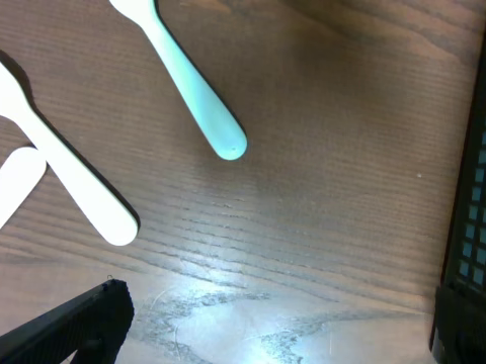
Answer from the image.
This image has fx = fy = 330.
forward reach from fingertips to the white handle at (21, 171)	0.118 meters
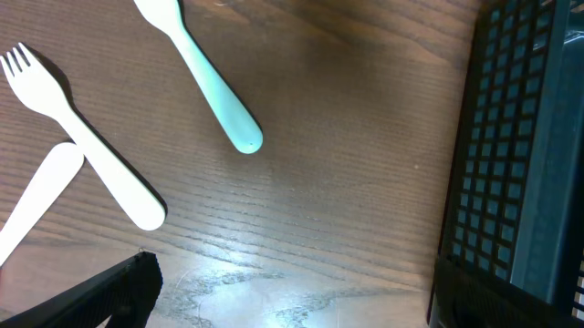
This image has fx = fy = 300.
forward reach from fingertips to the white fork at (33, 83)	0.135 meters
